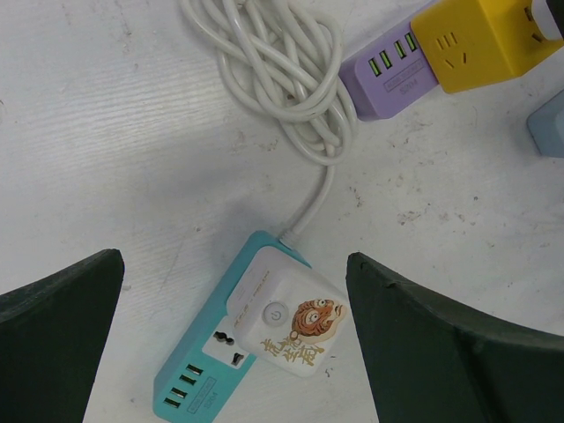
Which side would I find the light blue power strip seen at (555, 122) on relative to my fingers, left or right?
right

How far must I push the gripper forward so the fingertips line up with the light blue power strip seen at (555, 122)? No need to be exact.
17 centimeters

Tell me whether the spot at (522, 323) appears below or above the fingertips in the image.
below

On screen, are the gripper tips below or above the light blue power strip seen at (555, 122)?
below

